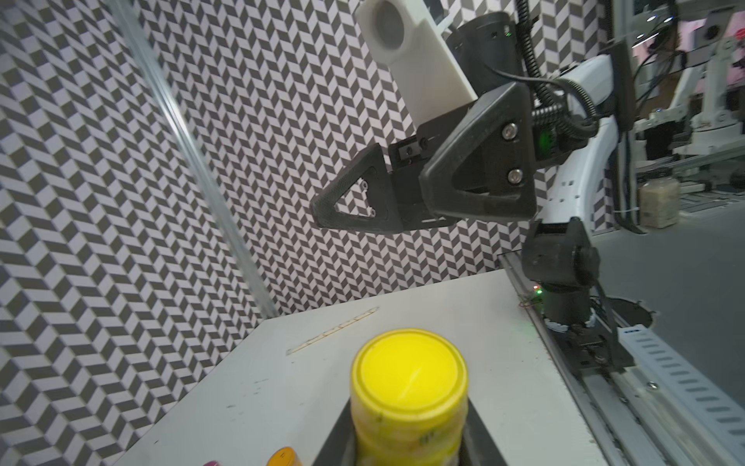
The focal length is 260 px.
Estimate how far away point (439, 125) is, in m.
0.173
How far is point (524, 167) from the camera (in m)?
0.138
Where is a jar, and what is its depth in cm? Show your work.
Location: (409, 407)
Edge pixels: (350, 397), (468, 397)
Size in the image = 468 − 350 = 118 px
True size ≈ 2.8 cm
Depth = focal length × true size ÷ size in the image = 260 × 2.8 ÷ 118 = 6.2 cm
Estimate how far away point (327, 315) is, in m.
0.676
